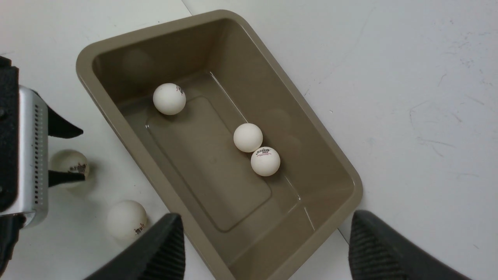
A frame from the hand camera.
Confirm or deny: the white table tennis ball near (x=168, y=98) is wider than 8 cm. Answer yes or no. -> no
